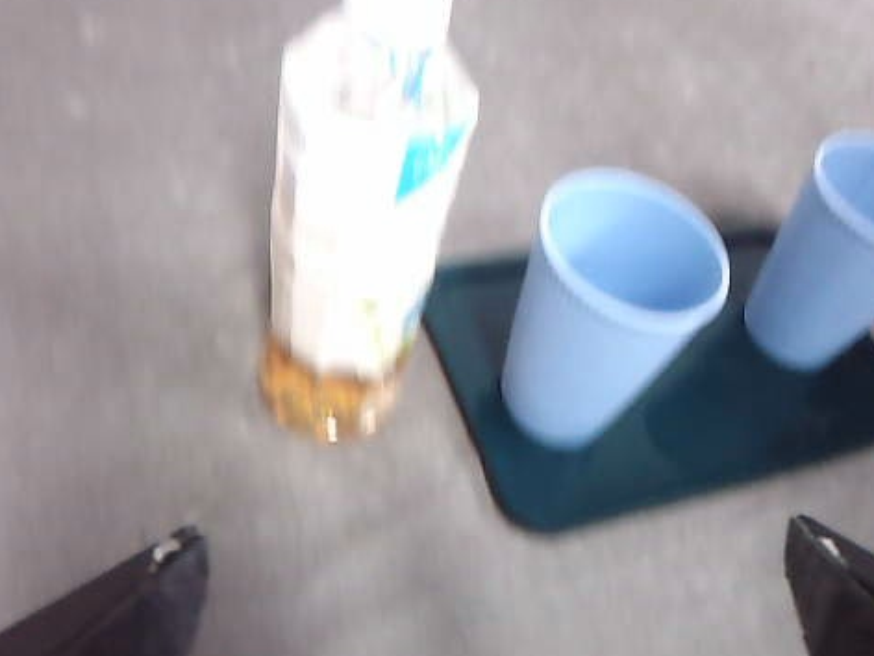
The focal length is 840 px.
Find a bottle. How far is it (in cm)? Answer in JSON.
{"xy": [376, 88], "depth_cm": 25.2}
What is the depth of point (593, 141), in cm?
57.1
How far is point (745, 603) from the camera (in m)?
0.383
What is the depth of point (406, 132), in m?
0.254
